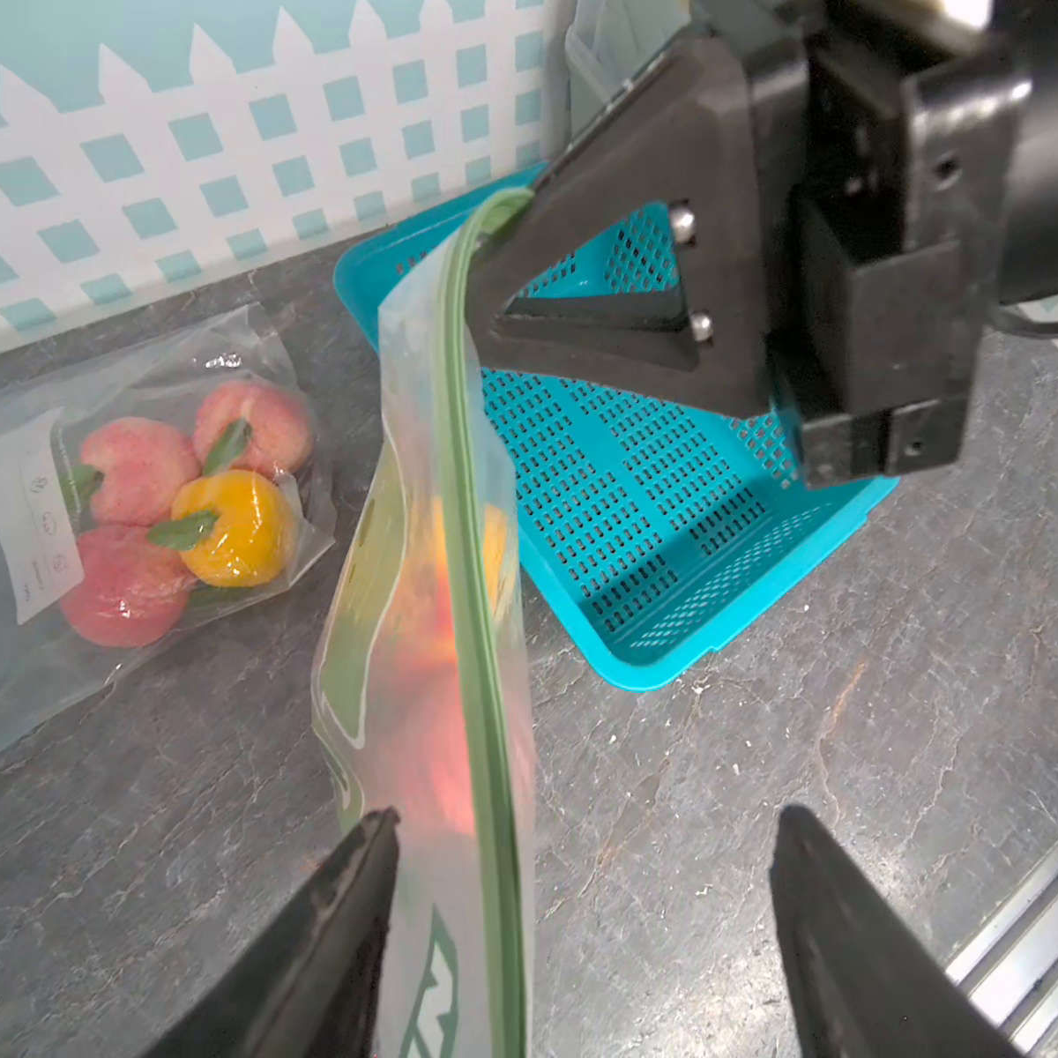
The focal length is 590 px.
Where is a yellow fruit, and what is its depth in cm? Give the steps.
Location: (249, 545)
Edge pixels: (222, 472), (251, 585)
Size in pixels = √((251 − 222)² + (585 − 472)²) = 117 px
Physical size ≈ 7.1 cm
Distance from the camera = focal length × physical size ÷ size in pixels = 590 × 7.1 ÷ 117 = 35.8 cm
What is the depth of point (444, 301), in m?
0.123
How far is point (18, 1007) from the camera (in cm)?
32.1
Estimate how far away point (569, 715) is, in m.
0.414
